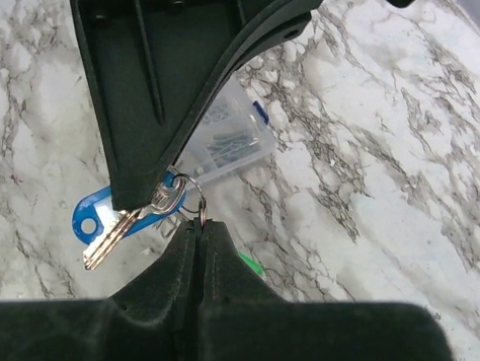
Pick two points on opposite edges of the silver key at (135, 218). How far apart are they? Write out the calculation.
True span ≈ 5.0 cm
Edges: (83, 258), (185, 181)
Span in pixels = sqrt((185 - 83)^2 + (258 - 181)^2) = 128 px
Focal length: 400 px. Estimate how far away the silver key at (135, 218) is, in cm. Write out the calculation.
Depth = focal length * true span / span in pixels = 400 * 5.0 / 128 = 15.6 cm
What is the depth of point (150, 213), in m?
0.161
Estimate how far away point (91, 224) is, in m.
0.159
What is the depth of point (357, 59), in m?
0.512
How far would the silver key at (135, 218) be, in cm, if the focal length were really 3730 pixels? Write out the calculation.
Depth = focal length * true span / span in pixels = 3730 * 5.0 / 128 = 145.7 cm
